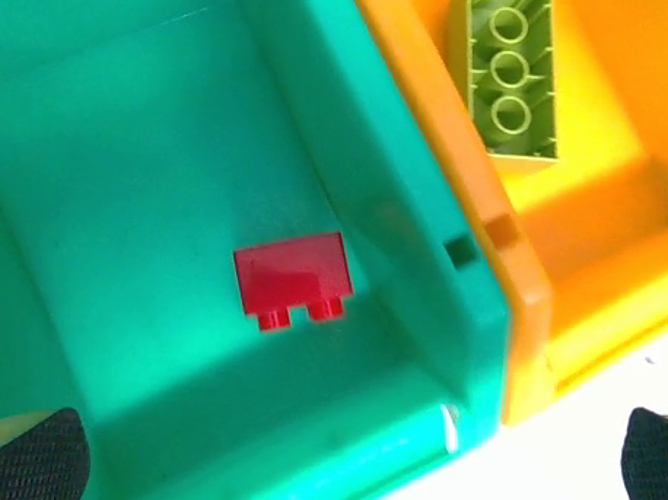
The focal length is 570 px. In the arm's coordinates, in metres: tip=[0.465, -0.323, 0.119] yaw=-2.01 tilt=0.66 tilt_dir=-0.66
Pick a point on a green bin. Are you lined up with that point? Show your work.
Green bin: at (99, 104)
Spot straight below the gripper: (307, 384)
Offset right in the image ≈ -0.072 m
Offset up in the image ≈ 0.093 m
Image right, in the arm's axes = (cos(yaw), sin(yaw)) = (cos(-2.01), sin(-2.01)) = (-0.425, -0.905)
Image up, in the arm's axes = (-sin(yaw), cos(yaw)) = (0.905, -0.425)
Move = offset right * image right + offset up * image up = -0.072 * (-0.425, -0.905) + 0.093 * (0.905, -0.425) = (0.115, 0.026) m
New position = tip + move = (0.465, -0.323) + (0.115, 0.026) = (0.580, -0.297) m
Length of the move = sqrt(0.115^2 + 0.026^2) = 0.118 m
Lined up (within 0.02 m)? 0.118 >= 0.02, so no
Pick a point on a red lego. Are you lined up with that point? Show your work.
Red lego: at (293, 282)
Spot straight below the gripper: (307, 384)
Offset right in the image ≈ -0.006 m
Offset up in the image ≈ 0.031 m
Image right, in the arm's axes = (cos(yaw), sin(yaw)) = (cos(-2.01), sin(-2.01)) = (-0.425, -0.905)
Image up, in the arm's axes = (-sin(yaw), cos(yaw)) = (0.905, -0.425)
Move = offset right * image right + offset up * image up = -0.006 * (-0.425, -0.905) + 0.031 * (0.905, -0.425) = (0.031, -0.008) m
New position = tip + move = (0.465, -0.323) + (0.031, -0.008) = (0.496, -0.331) m
Length of the move = sqrt(0.031^2 + (-0.008)^2) = 0.032 m
Lined up (within 0.02 m)? 0.032 >= 0.02, so no
